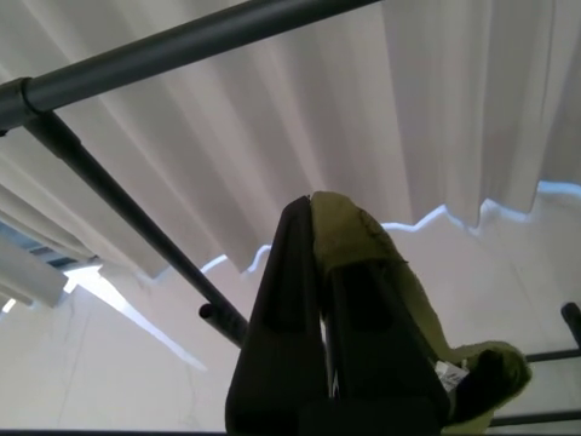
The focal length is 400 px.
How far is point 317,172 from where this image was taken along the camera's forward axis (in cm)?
116.1

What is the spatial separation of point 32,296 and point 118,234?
58.4 centimetres

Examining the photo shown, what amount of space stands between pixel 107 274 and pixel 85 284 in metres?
0.109

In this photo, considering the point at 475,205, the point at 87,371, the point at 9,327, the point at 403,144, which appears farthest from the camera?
the point at 9,327

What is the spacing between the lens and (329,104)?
1.018m

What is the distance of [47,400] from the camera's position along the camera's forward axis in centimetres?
143.2

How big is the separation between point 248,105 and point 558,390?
3.547ft

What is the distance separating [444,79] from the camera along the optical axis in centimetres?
96.4

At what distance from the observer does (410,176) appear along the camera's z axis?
122.2cm

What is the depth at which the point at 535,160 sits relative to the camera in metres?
1.121

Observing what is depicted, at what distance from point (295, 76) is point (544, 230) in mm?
948

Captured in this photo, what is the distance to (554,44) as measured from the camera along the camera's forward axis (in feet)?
2.850

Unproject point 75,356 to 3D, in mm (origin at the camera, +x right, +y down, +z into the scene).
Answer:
(-844, 546, 1508)

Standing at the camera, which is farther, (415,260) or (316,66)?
(415,260)

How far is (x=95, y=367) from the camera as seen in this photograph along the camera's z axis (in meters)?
1.457

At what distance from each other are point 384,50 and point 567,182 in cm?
84.8

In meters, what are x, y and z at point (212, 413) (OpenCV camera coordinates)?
(-0.249, 0.627, 1.241)

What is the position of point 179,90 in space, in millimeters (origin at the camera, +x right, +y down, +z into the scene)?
(-275, -319, 972)

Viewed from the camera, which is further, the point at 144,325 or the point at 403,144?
the point at 144,325

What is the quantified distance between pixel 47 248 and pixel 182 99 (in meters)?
1.111

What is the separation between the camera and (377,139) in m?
1.117

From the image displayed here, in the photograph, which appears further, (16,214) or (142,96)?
(16,214)

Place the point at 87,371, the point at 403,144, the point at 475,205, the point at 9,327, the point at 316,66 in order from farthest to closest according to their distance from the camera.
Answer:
the point at 9,327
the point at 87,371
the point at 475,205
the point at 403,144
the point at 316,66
